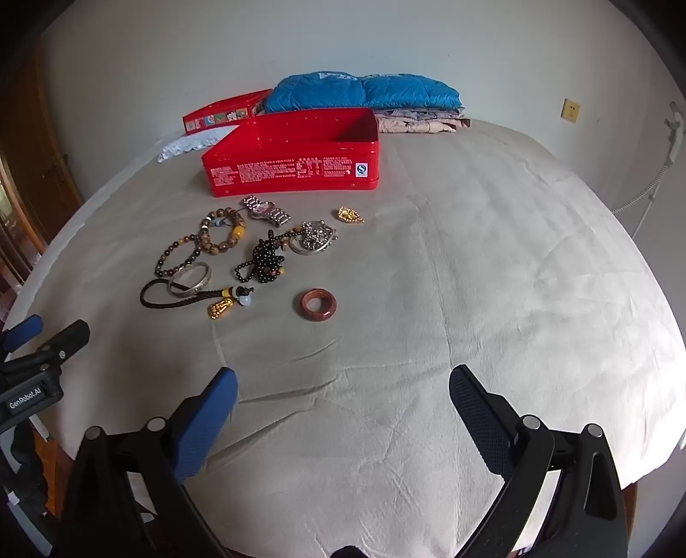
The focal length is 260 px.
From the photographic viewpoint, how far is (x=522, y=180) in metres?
0.381

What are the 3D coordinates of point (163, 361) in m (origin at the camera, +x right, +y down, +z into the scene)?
(-0.154, 0.059, 0.183)

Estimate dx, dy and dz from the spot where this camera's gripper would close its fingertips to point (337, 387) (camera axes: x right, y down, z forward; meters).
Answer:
(-0.005, 0.029, 0.043)

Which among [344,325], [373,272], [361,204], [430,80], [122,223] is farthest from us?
[430,80]

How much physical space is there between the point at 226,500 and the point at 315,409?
9.3cm

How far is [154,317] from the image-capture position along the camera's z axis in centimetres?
21.1

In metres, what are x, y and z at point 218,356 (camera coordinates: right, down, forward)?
(-0.098, 0.051, 0.187)

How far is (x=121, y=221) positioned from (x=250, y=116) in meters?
0.434

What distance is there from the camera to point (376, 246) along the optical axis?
260 mm

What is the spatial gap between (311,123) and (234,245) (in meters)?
0.349

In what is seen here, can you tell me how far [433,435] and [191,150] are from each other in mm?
763

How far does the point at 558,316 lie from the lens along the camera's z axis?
0.652 feet

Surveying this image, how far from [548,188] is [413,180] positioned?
1.009 feet

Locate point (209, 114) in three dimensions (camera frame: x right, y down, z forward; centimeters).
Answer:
(-37.2, -49.4, 53.9)

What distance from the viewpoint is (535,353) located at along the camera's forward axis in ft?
0.584

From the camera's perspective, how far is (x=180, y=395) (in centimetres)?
16.5

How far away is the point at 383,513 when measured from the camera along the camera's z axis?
117 millimetres

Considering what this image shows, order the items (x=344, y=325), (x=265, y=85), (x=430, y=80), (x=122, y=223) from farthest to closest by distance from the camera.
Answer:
(x=265, y=85), (x=430, y=80), (x=122, y=223), (x=344, y=325)

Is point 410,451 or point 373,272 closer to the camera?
point 410,451

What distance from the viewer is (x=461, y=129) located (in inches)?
22.04

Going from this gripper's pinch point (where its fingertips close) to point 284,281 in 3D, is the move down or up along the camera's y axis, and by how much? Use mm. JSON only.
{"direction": "up", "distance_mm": 46}

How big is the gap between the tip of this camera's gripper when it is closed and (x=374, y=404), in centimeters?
5.6

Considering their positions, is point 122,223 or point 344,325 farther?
point 122,223

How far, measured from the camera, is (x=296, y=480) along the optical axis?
13.2 centimetres

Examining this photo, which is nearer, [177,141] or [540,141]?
[177,141]

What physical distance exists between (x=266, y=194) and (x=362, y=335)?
0.250 metres

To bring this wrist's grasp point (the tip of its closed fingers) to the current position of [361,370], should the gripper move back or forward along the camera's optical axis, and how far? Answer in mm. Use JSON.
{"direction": "forward", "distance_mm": 51}
